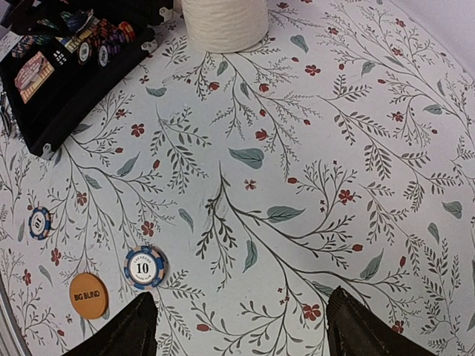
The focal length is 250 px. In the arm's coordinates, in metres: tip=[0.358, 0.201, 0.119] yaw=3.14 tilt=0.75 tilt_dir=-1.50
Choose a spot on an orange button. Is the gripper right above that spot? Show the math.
Orange button: at (87, 291)
Where the gripper would land: (250, 278)
Offset right in the image ≈ -0.160 m
Offset up in the image ≈ -0.022 m
Image right, in the arm's axes = (cos(yaw), sin(yaw)) = (cos(3.14), sin(3.14)) = (-1.000, 0.002)
Image up, in the arm's axes = (-sin(yaw), cos(yaw)) = (-0.002, -1.000)
Move = offset right * image right + offset up * image up = -0.160 * (-1.000, 0.002) + (-0.022) * (-0.002, -1.000) = (0.160, 0.022) m
Goal = tip + move = (0.358, 0.201) + (0.160, 0.022) = (0.518, 0.223) m
Length of the move = sqrt(0.160^2 + 0.022^2) = 0.162 m
Lined up (within 0.02 m)? 0.162 >= 0.02, so no
